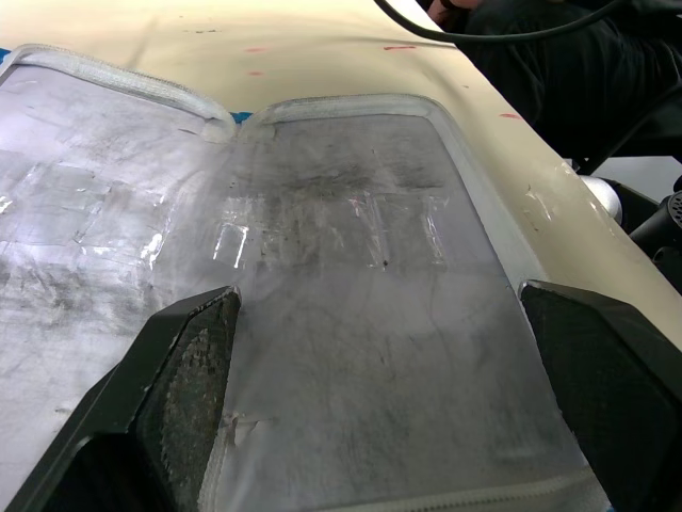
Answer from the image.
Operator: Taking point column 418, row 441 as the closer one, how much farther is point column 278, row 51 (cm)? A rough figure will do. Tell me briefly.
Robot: It's 16 cm deeper.
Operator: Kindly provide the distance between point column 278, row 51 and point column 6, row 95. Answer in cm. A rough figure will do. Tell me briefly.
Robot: I'd say 15 cm.
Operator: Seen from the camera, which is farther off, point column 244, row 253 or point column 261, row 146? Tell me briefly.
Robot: It's point column 261, row 146.
